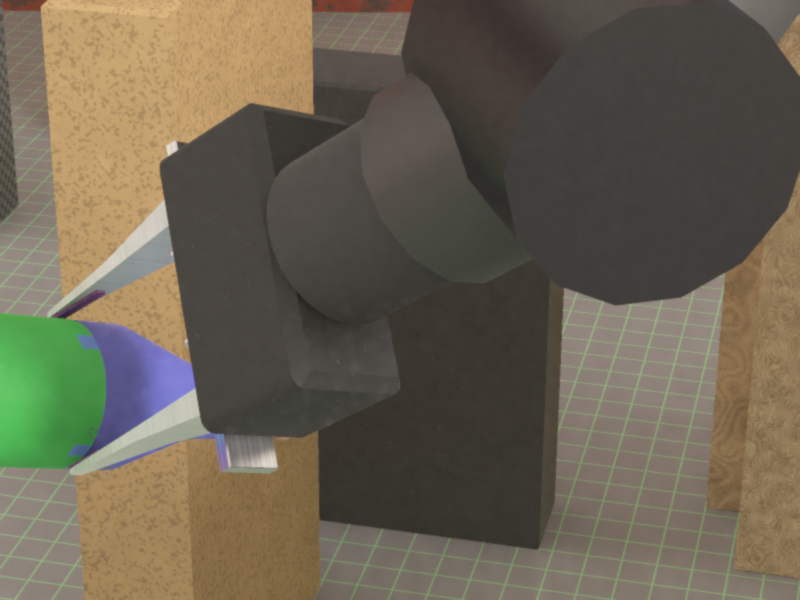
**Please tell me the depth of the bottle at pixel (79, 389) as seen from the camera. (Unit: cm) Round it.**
84 centimeters

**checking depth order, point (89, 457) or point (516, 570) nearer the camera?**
point (89, 457)

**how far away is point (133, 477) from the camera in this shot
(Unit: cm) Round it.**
185 centimeters

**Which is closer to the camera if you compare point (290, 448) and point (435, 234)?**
point (435, 234)

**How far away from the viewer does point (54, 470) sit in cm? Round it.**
258 centimeters

